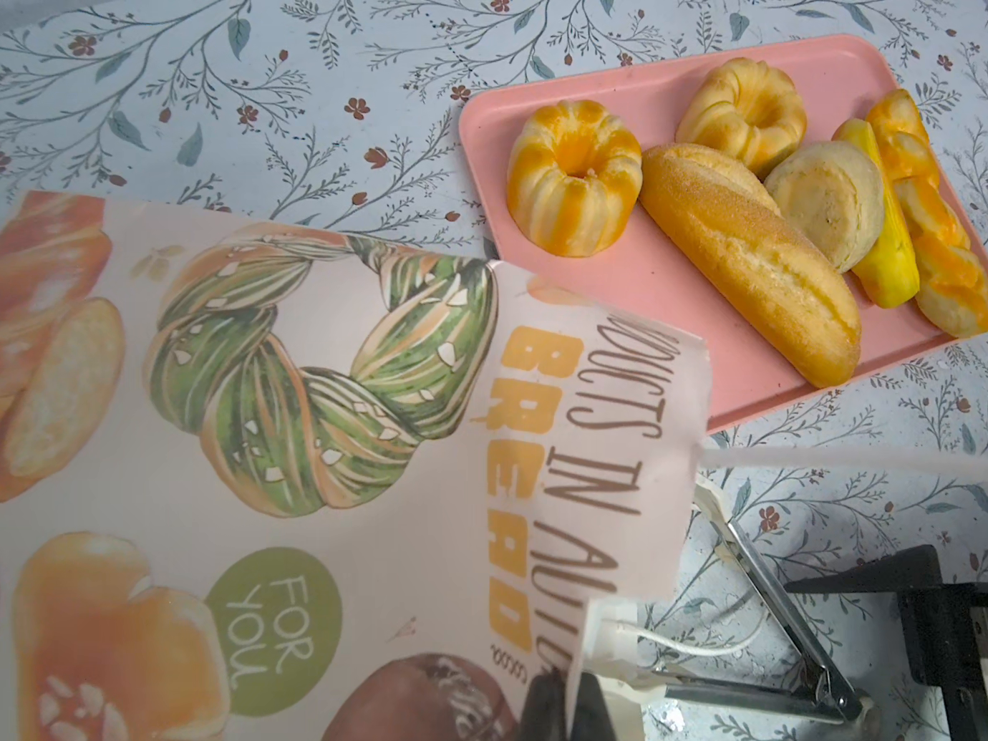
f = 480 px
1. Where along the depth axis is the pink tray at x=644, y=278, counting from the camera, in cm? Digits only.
34.4
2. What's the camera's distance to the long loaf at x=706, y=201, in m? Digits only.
0.307
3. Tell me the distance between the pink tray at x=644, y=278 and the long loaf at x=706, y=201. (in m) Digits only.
0.062
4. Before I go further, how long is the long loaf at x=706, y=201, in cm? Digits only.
19.0
